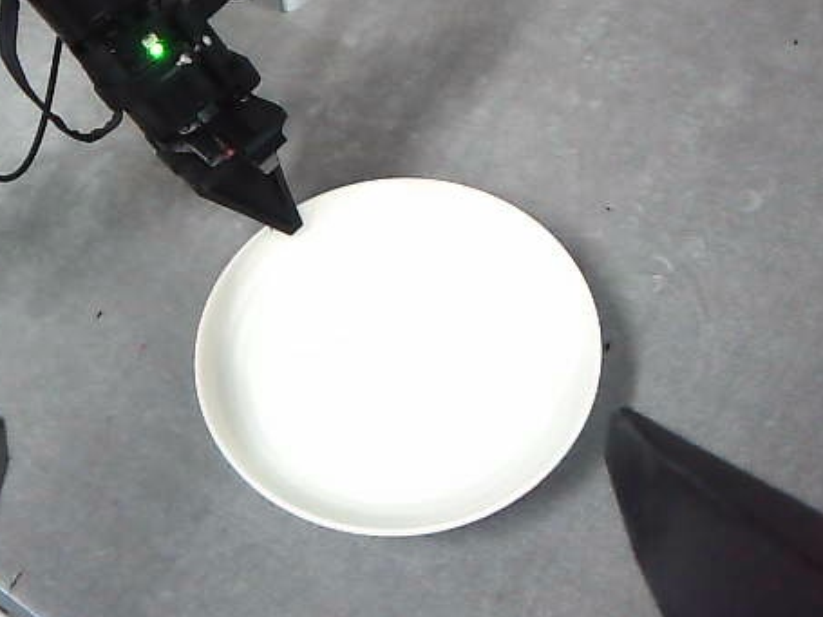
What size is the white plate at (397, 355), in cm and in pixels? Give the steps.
Actual size ≈ 20.9 cm
Opposite edges: (196, 357), (599, 357)
Size in the image = 599 − 196 = 403 px
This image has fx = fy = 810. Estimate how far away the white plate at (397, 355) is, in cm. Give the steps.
Distance = focal length × actual size ÷ size in the image = 810 × 20.9 ÷ 403 = 42.0 cm
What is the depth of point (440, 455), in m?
0.41
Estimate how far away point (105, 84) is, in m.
0.39
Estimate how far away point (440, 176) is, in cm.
50.8
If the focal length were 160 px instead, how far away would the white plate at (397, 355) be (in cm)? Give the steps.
Distance = focal length × actual size ÷ size in the image = 160 × 20.9 ÷ 403 = 8.3 cm
